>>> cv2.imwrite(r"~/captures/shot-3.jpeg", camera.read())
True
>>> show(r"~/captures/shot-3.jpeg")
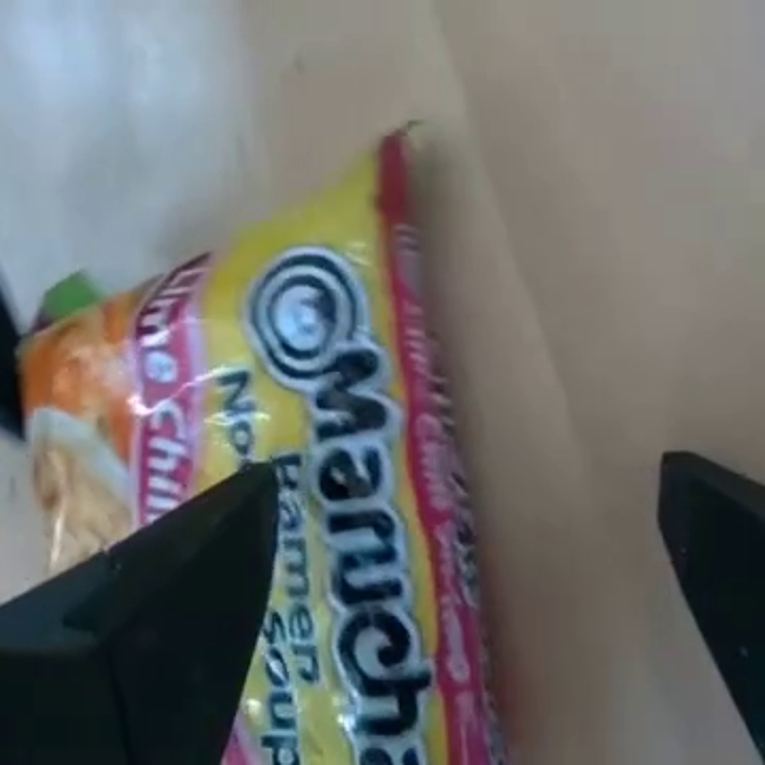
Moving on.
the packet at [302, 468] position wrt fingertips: 1 in left, 0 in up and 0 in forward
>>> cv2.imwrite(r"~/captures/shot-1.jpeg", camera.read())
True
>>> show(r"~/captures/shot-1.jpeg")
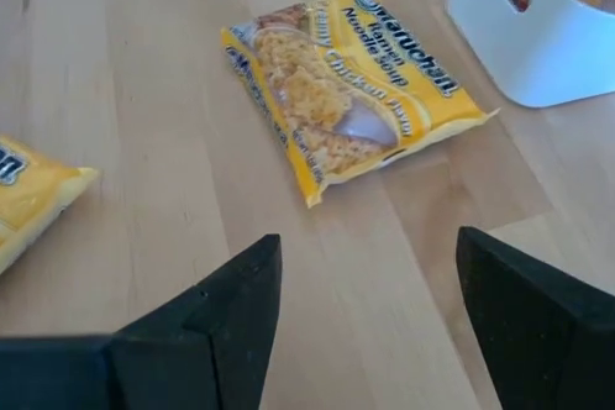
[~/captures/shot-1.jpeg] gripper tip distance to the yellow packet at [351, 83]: 5 in
